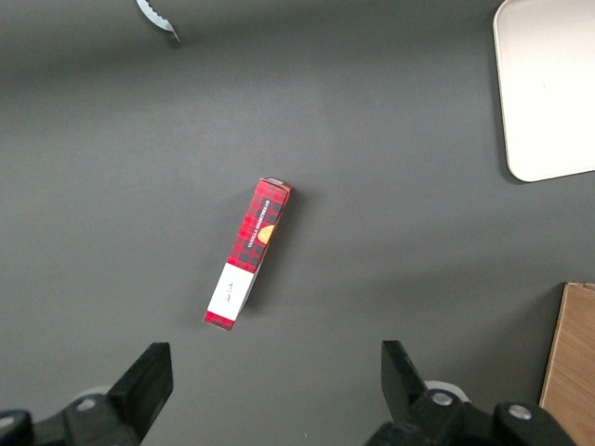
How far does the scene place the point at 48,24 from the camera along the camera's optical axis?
53.3cm

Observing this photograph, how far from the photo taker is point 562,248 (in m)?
0.570

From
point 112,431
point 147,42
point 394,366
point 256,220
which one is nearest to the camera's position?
point 112,431

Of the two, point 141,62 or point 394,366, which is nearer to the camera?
point 394,366

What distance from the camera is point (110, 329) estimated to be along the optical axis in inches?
23.91

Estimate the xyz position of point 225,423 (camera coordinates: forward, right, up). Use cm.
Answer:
(63.2, -13.2, -34.4)

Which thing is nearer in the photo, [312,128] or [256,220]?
[256,220]

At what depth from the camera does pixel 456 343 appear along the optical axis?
0.596 metres

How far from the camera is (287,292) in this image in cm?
58.9

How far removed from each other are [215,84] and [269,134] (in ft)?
0.358

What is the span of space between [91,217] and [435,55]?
0.588m

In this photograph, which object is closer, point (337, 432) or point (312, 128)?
point (312, 128)

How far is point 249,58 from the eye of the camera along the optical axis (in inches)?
21.02

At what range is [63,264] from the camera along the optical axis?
590 millimetres

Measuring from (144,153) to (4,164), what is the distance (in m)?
0.180

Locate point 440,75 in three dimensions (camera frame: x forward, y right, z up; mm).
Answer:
(533, 208, 226)

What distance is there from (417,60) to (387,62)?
0.045 meters

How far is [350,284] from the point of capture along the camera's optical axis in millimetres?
585

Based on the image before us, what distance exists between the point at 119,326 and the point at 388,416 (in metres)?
0.489

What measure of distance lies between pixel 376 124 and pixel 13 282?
2.117ft

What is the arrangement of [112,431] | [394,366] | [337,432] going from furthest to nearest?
[337,432]
[394,366]
[112,431]

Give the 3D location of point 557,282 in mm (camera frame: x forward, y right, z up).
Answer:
(577, 414, -89)

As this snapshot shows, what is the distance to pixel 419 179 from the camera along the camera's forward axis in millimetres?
556
